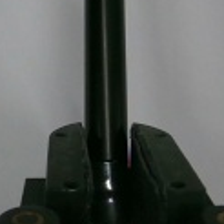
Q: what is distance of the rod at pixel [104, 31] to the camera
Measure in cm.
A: 9.5 cm
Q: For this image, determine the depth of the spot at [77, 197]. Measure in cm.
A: 7.2 cm
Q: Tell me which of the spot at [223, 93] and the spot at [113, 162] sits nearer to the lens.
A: the spot at [113, 162]
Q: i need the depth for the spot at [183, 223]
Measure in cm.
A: 7.4 cm
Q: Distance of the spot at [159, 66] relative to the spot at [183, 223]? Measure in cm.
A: 9.1 cm
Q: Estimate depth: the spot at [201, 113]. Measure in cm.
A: 15.4 cm
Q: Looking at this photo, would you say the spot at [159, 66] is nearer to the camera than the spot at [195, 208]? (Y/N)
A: N
